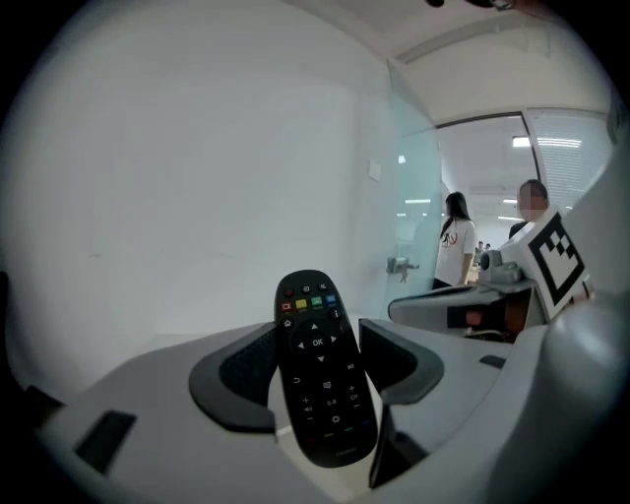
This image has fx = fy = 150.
> From this vantage point, how far off is the spot at pixel (x=293, y=318)? Answer in cm.
10.6
> Give the depth of the remote control at (x=320, y=364) relative to the camera. Answer in cm.
9.3
> Find the real distance, not the image one, between the remote control at (x=320, y=364) and the spot at pixel (x=298, y=190). Answer in cm.
48.6
> Depth to the spot at pixel (x=390, y=145), please. Answer in cm.
66.1
> Depth of the spot at pixel (x=411, y=158) from the viewer? Answer in cm.
75.7
> Which is the closer of the two, the spot at pixel (x=389, y=180) or the spot at pixel (x=423, y=286)?
spot at pixel (x=389, y=180)
